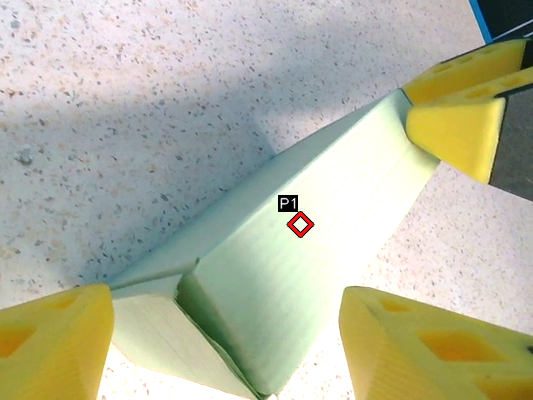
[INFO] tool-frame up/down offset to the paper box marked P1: up: 0.2 cm
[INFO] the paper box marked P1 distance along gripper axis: 3.1 cm
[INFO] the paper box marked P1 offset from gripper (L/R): right: 2.3 cm
